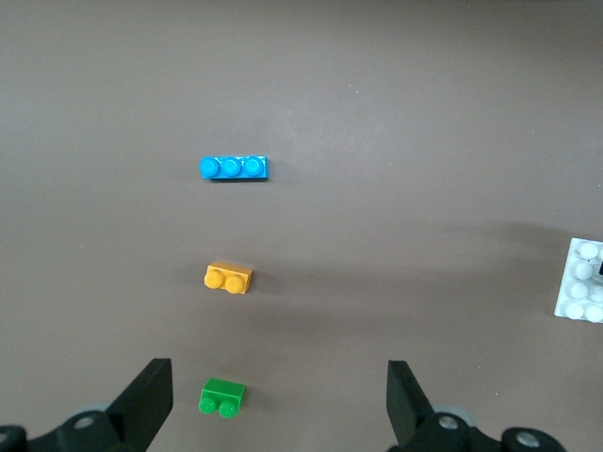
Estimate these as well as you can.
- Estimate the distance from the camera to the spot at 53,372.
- ~61.1 cm
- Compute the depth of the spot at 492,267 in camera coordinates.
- ~57.6 cm
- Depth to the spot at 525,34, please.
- ~53.9 cm
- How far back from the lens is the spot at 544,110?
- ~54.9 cm
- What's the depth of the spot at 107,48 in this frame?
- ~55.4 cm
